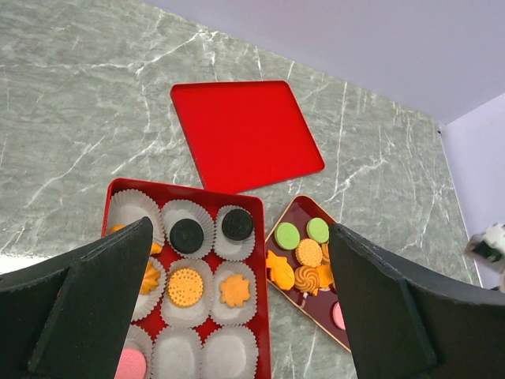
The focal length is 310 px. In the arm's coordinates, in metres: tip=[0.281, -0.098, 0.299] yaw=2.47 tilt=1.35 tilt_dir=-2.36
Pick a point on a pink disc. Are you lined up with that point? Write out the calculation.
Pink disc: pixel (132, 366)
Spot straight below the gripper: (140, 293)
Offset right in the picture ≈ 0.000 m
Offset up in the picture ≈ -0.078 m
Picture right, in the arm's axes = (cos(yaw), sin(yaw)) = (cos(2.47), sin(2.47)) = (-0.783, 0.622)
Picture up, in the arm's axes = (-sin(yaw), cos(yaw)) = (-0.622, -0.783)
Move = offset right * picture right + offset up * picture up = 0.000 * (-0.783, 0.622) + (-0.078) * (-0.622, -0.783) = (0.049, 0.061) m
Goal = tip + move = (0.281, -0.098) + (0.049, 0.061) = (0.330, -0.037) m
Distance to move = sqrt(0.049^2 + 0.061^2) = 0.078 m
Lined up (within 0.02 m)? 0.078 >= 0.02, so no
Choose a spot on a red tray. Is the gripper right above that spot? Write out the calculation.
Red tray: pixel (162, 193)
Spot straight below the gripper: (140, 293)
Offset right in the picture ≈ 0.001 m
Offset up in the picture ≈ 0.121 m
Picture right, in the arm's axes = (cos(yaw), sin(yaw)) = (cos(2.47), sin(2.47)) = (-0.783, 0.622)
Picture up, in the arm's axes = (-sin(yaw), cos(yaw)) = (-0.622, -0.783)
Move = offset right * picture right + offset up * picture up = 0.001 * (-0.783, 0.622) + 0.121 * (-0.622, -0.783) = (-0.076, -0.094) m
Goal = tip + move = (0.281, -0.098) + (-0.076, -0.094) = (0.205, -0.192) m
Distance to move = sqrt((-0.076)^2 + (-0.094)^2) = 0.121 m
Lined up (within 0.02 m)? 0.121 >= 0.02, so no
